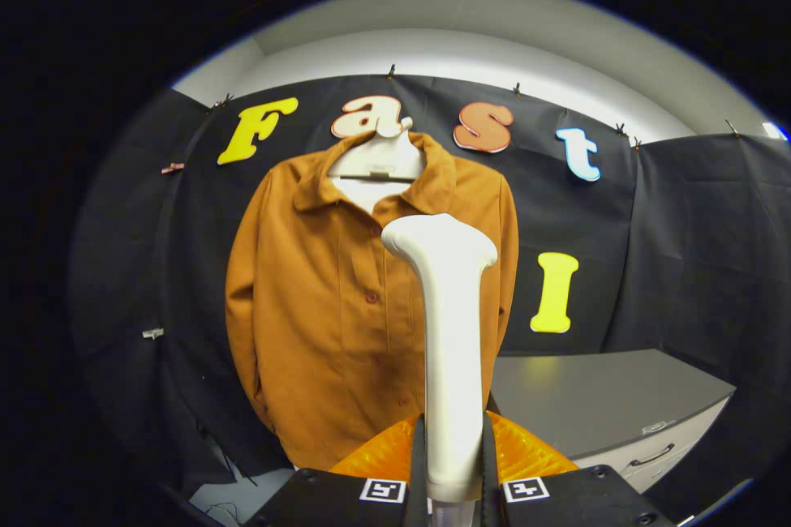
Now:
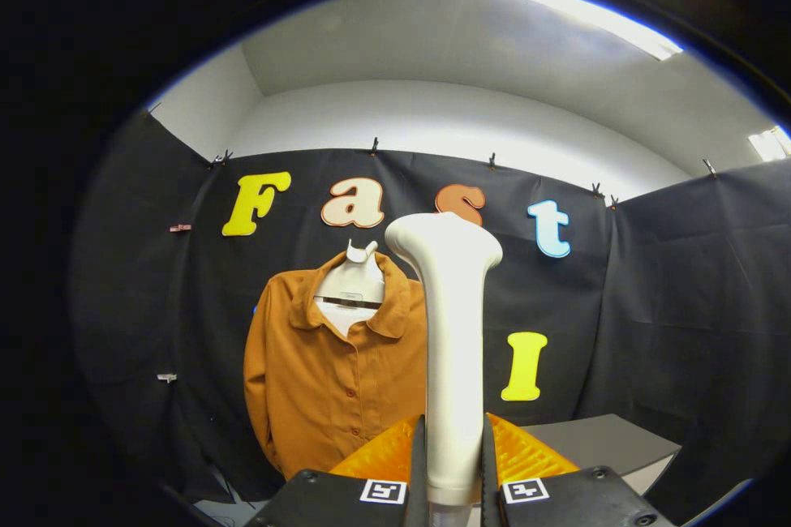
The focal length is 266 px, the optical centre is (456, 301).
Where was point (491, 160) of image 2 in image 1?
[515, 89]
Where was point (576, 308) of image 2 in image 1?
[605, 235]
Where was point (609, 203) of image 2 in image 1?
[633, 143]
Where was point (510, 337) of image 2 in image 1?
[541, 257]
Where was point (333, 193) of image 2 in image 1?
[346, 110]
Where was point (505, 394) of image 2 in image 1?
[535, 323]
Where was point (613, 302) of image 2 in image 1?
[642, 234]
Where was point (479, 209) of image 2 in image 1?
[508, 126]
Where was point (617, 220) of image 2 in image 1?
[642, 159]
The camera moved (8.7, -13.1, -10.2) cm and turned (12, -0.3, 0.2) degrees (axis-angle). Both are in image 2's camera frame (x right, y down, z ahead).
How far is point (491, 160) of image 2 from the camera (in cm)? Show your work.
In image 1: (515, 89)
Lens distortion: too large to triangulate
Depth ≈ 98.6 cm
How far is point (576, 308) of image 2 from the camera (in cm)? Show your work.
In image 1: (605, 235)
Lens distortion: too large to triangulate
Depth ≈ 102.0 cm
